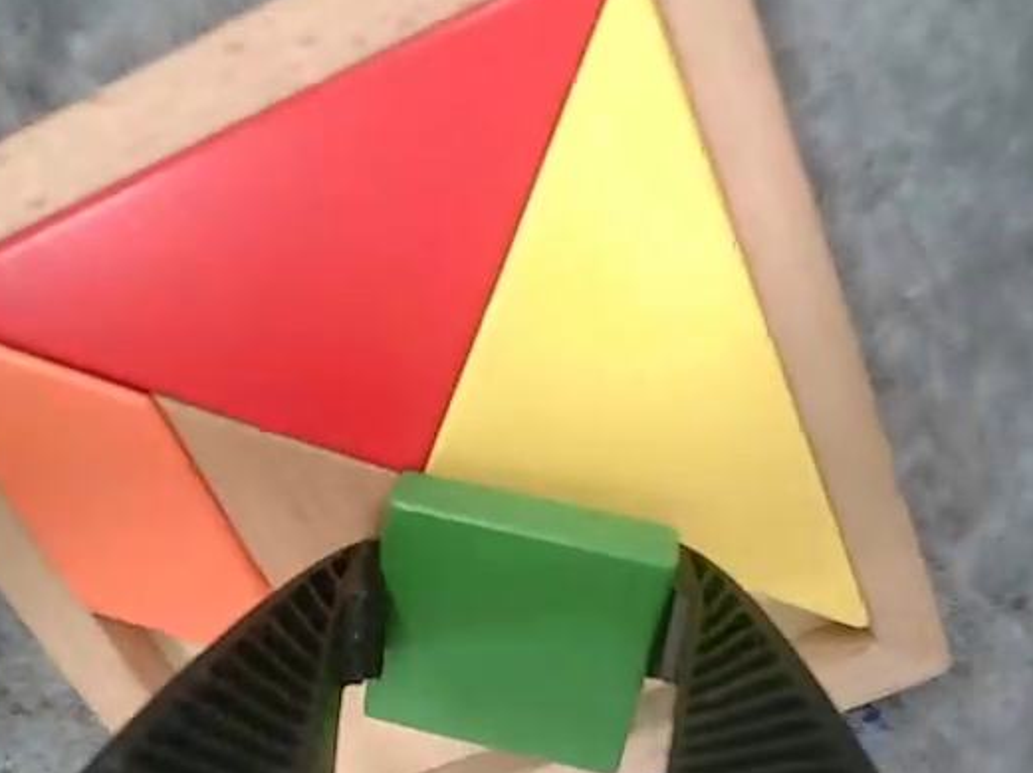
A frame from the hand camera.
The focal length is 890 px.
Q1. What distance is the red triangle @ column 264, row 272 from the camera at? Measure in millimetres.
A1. 116 mm

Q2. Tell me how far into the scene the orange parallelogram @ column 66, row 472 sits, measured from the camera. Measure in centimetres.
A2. 12.5 cm

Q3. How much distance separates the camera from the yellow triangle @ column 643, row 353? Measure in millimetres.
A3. 120 mm

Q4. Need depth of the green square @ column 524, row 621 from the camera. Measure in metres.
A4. 0.119 m

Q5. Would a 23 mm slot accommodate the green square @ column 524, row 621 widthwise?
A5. no

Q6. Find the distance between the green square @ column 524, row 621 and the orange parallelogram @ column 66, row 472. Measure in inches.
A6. 2.6 in

